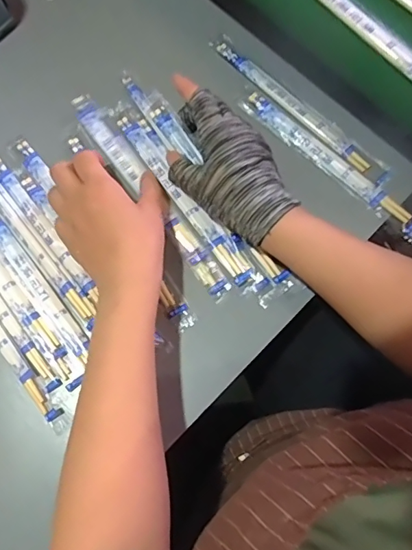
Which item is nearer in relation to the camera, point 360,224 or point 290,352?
point 360,224

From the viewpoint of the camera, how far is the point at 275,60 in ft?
1.595

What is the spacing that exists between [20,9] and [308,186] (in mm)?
360

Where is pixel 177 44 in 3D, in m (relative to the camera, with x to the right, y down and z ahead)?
(-0.030, -0.237, 0.502)

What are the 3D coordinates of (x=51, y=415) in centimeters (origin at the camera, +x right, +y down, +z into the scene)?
(-13.6, 12.3, 40.5)

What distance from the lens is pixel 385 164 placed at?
0.461 m

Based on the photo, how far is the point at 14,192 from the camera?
1.477 feet

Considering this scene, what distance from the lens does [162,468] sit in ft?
1.086

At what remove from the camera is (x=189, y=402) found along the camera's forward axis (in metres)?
0.412

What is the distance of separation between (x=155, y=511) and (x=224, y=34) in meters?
0.446

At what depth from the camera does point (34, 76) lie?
0.523 metres

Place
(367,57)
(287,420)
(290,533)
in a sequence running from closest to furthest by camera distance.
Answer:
(290,533) < (367,57) < (287,420)

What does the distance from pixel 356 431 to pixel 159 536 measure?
0.479 feet

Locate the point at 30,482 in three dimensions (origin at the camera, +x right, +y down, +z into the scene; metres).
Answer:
(-0.176, 0.208, 0.459)

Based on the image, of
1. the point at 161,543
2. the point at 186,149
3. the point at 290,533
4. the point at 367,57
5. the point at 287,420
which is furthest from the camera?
the point at 287,420

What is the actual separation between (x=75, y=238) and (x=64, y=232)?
0.072 feet

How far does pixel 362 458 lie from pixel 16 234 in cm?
34.3

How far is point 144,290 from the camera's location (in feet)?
1.174

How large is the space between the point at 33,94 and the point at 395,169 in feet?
1.259

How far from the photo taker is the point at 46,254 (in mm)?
431

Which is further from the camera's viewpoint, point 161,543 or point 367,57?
point 367,57

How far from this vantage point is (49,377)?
0.413 m

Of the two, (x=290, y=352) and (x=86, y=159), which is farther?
(x=290, y=352)
